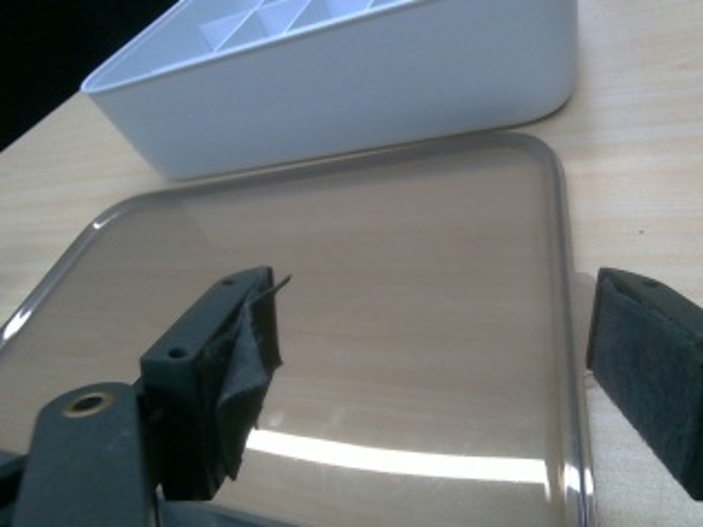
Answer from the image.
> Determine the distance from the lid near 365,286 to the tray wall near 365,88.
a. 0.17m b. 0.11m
b
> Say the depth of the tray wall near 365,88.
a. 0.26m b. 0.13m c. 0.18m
a
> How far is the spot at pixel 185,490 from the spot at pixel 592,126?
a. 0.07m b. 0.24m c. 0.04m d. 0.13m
b
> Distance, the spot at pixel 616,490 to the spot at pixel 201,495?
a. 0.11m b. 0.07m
a
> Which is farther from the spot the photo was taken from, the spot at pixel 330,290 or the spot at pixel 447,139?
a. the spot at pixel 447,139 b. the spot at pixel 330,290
a
